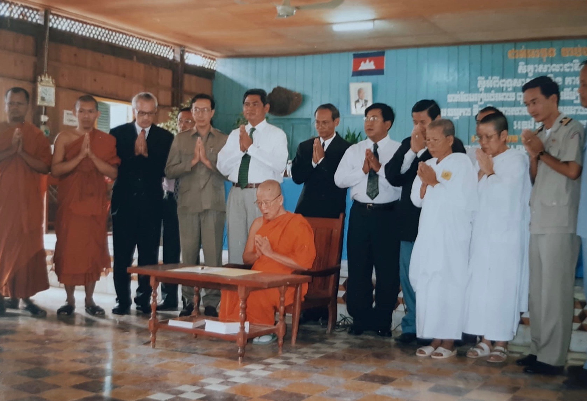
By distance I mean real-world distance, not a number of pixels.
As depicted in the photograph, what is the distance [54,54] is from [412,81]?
605 cm

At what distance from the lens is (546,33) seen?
32.8 ft

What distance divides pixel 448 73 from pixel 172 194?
23.9ft

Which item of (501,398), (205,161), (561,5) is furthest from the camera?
(561,5)

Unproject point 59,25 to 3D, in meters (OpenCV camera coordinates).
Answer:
(-3.59, -2.69, 9.73)

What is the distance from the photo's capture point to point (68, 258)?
4.87 metres

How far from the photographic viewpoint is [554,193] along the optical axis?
3.53m

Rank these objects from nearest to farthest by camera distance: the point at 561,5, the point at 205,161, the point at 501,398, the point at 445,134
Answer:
1. the point at 501,398
2. the point at 445,134
3. the point at 205,161
4. the point at 561,5

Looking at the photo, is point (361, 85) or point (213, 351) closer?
point (213, 351)

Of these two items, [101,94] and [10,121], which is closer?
[10,121]

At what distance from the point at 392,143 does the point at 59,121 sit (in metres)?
6.63

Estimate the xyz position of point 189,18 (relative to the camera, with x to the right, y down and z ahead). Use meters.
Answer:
(-1.61, -2.79, 9.76)

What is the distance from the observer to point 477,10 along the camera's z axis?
868 centimetres

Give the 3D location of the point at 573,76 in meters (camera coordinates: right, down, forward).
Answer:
(4.48, -1.98, 10.13)

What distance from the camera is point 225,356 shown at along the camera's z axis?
3723 mm

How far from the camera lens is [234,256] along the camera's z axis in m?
4.66

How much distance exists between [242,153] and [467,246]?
173cm

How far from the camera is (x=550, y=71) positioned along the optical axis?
33.6 feet

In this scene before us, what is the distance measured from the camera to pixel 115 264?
16.4 ft

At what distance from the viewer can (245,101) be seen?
468 cm

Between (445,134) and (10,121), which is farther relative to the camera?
(10,121)

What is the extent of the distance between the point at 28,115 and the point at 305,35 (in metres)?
4.64

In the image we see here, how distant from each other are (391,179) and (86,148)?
232cm
